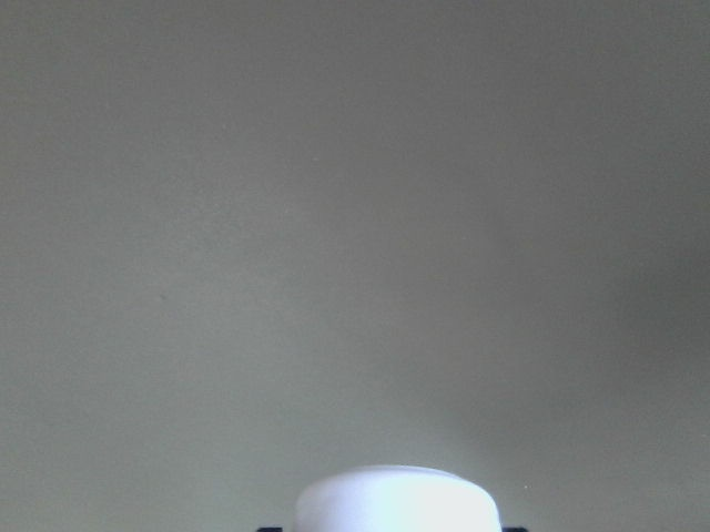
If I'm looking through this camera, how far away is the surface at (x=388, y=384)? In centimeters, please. 33.7 cm
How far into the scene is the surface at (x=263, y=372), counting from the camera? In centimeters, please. 33.2 cm
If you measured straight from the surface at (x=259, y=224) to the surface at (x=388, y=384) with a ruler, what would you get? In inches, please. 5.8 in
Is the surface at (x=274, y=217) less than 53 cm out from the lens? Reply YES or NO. YES
